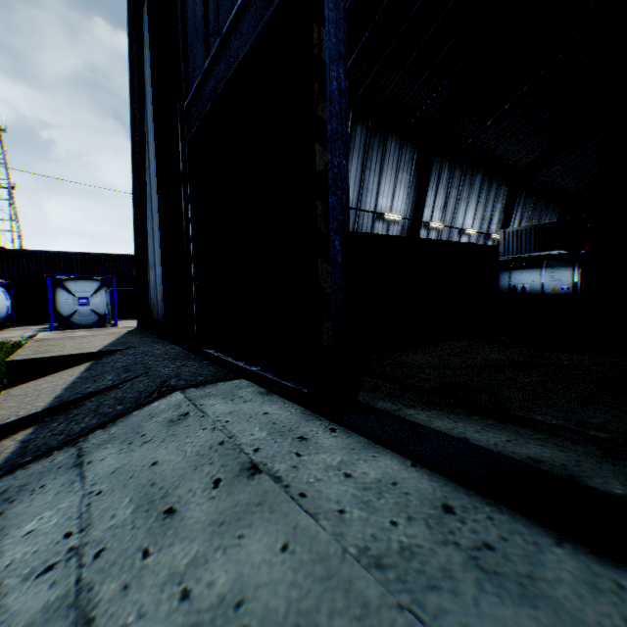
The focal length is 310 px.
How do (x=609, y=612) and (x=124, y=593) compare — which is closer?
(x=609, y=612)

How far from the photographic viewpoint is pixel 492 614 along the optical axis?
1.13m

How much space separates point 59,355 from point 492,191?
30.7 metres

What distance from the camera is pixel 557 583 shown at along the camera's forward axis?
125 centimetres

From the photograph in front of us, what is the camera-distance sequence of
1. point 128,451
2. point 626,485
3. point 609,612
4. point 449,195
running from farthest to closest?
point 449,195 > point 128,451 > point 626,485 > point 609,612

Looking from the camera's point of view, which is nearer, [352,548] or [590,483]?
[352,548]

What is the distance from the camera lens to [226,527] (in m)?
1.74

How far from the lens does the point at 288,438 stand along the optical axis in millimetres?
2564

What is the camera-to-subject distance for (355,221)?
1859 cm

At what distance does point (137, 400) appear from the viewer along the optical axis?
13.2 feet

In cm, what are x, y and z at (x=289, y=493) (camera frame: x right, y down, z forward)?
(-14, 106, 186)

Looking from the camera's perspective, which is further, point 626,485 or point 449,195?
point 449,195

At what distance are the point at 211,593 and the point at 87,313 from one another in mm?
19484

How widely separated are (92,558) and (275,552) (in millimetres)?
1136

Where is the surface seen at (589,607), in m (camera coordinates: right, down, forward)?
(1.01, 1.08, 1.15)

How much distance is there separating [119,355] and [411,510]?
720 cm

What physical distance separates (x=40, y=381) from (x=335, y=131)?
699 centimetres

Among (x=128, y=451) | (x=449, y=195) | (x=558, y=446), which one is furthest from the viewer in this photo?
(x=449, y=195)

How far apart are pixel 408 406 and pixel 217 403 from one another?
2049 mm

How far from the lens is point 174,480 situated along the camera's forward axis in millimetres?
2258

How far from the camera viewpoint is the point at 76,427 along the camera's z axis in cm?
371

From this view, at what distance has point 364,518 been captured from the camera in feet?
5.35

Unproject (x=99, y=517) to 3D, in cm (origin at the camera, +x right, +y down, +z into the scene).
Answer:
(-143, 137, 210)
